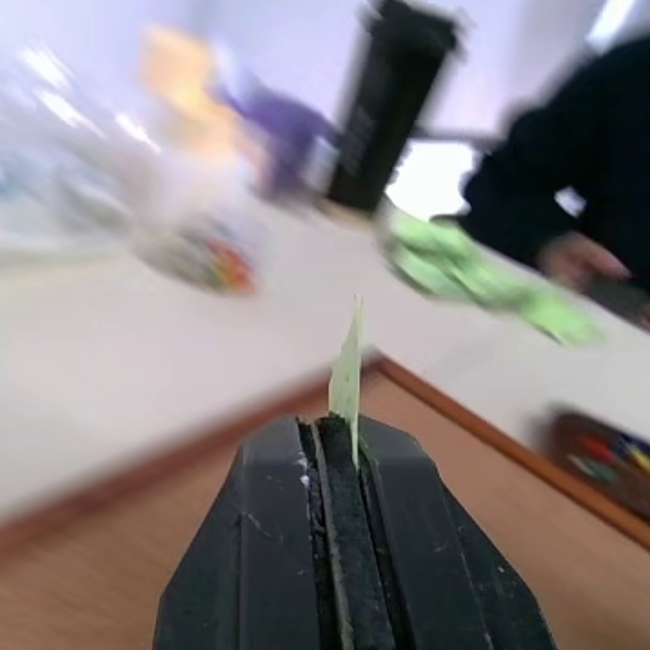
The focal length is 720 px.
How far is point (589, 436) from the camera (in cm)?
43.8
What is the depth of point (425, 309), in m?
0.570
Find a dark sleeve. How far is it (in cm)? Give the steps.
Pixel: (551, 153)
Edge pixels: (512, 126), (588, 188)
Span in pixels = √((588 - 512)² + (188 - 126)²) = 98 px
Actual span ≈ 12.2 cm
Distance from the camera = focal length · actual span / span in pixels = 720 · 12.2 / 98 = 89.6 cm
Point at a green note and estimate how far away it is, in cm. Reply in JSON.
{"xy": [345, 373], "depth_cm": 10.7}
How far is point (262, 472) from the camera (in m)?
0.075
